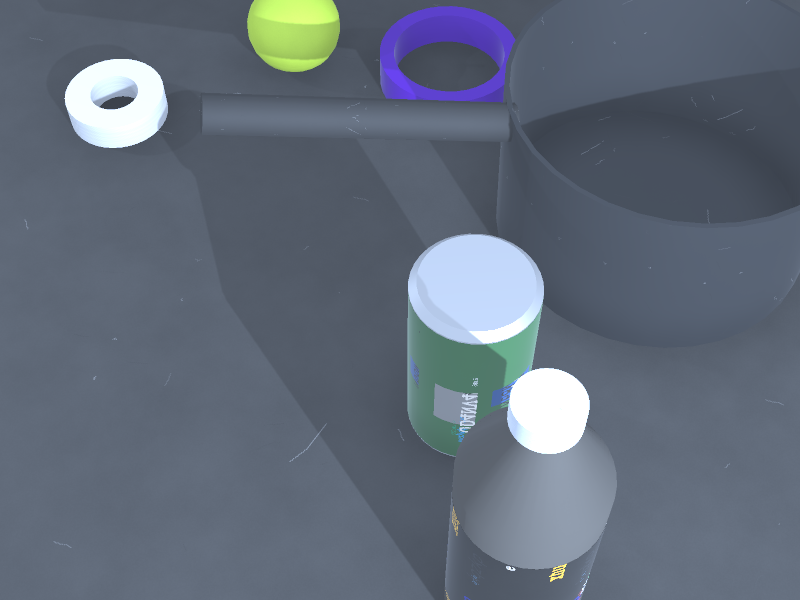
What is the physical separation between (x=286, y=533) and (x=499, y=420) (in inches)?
7.59

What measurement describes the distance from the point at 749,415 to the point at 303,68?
14.77 inches

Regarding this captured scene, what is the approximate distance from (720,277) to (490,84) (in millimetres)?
231

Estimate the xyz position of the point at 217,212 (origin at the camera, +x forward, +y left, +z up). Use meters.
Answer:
(0.738, 0.117, 0.056)

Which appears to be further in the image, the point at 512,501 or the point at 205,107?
the point at 205,107

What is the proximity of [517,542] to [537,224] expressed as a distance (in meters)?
0.237

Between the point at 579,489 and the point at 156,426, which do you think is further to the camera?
the point at 156,426

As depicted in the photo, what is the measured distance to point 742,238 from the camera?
59.2cm

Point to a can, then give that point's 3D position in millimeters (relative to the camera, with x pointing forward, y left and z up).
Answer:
[468, 333], at (538, -32, -16)

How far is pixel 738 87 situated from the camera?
0.740 metres

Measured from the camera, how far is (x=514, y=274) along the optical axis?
55.6cm

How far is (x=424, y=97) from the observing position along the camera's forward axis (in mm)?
765

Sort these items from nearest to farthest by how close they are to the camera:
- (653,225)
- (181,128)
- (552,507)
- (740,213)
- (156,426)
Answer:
1. (552,507)
2. (653,225)
3. (156,426)
4. (740,213)
5. (181,128)

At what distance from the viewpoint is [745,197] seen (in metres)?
0.739

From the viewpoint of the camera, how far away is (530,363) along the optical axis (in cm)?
58.6

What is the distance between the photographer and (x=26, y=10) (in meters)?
0.852

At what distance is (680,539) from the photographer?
0.607 m

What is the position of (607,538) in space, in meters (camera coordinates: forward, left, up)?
(0.607, -0.110, -0.126)
